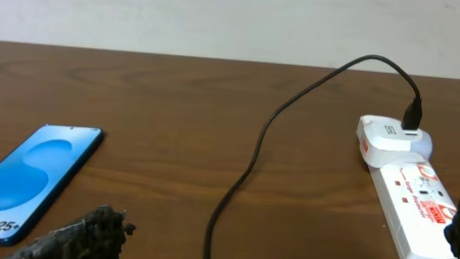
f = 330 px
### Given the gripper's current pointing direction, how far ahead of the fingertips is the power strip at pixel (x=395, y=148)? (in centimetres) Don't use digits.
twenty-two centimetres

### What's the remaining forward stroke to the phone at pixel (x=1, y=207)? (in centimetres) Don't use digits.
fifteen centimetres

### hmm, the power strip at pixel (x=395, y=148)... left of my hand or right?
right

